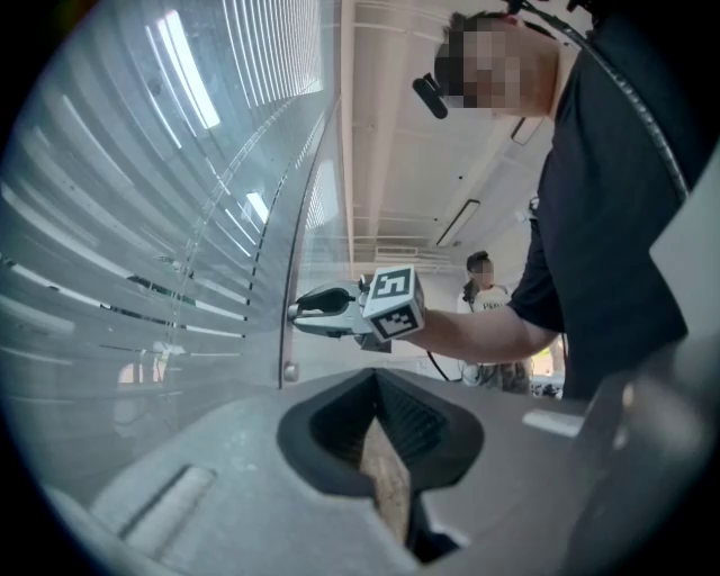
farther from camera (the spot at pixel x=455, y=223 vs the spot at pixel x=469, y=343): spot at pixel x=455, y=223
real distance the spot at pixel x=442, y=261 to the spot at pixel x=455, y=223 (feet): 5
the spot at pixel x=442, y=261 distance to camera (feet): 12
